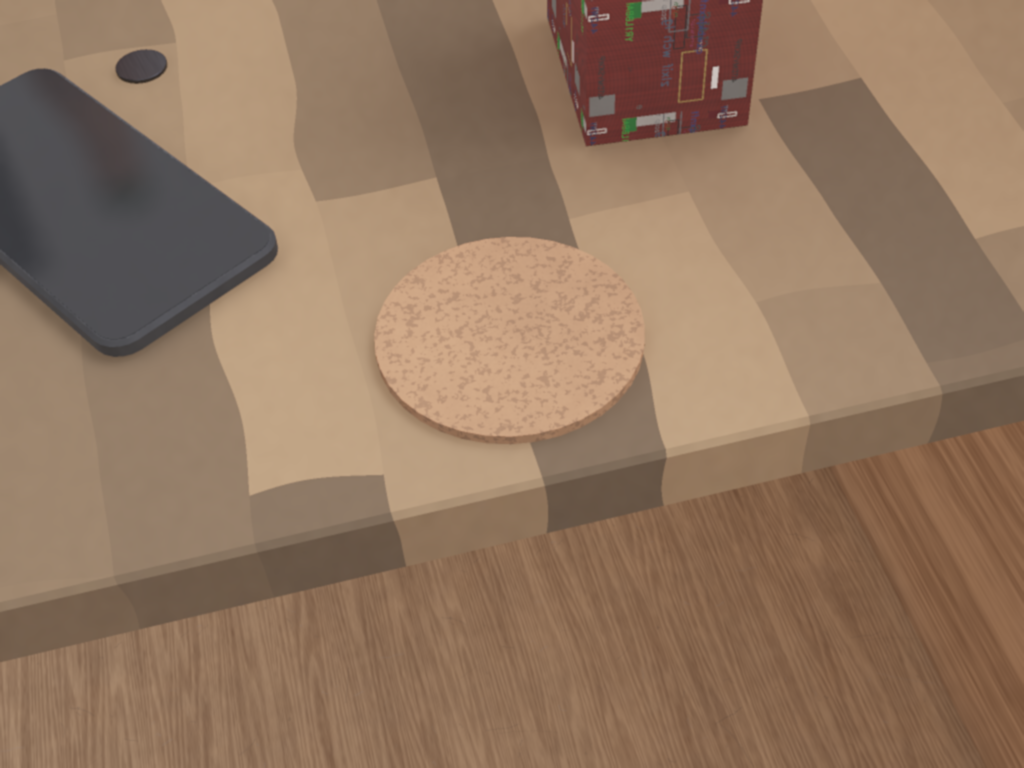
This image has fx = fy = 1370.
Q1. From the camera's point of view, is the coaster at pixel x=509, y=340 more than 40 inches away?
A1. nope

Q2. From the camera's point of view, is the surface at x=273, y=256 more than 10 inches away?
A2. yep

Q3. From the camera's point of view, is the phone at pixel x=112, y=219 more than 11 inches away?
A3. yep

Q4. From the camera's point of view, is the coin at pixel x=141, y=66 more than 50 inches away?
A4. nope

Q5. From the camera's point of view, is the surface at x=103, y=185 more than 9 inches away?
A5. yep

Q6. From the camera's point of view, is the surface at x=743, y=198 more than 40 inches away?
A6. nope

